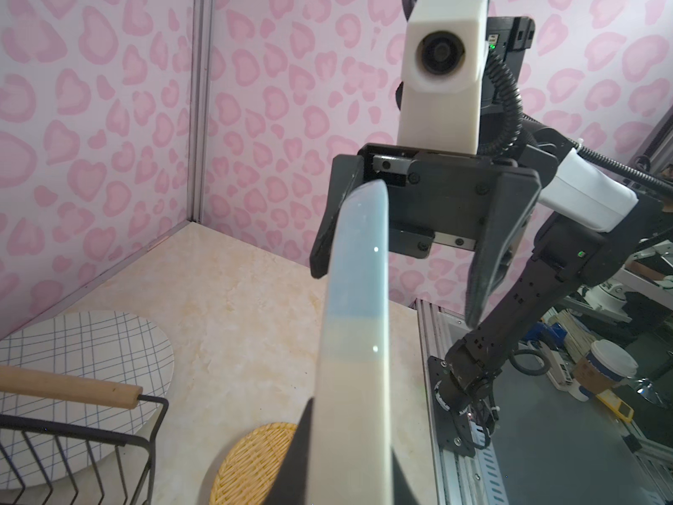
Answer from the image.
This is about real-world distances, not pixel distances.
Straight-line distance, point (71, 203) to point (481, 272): 65.3cm.
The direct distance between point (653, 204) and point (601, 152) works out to 42.5cm.
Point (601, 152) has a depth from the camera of 63.5cm.
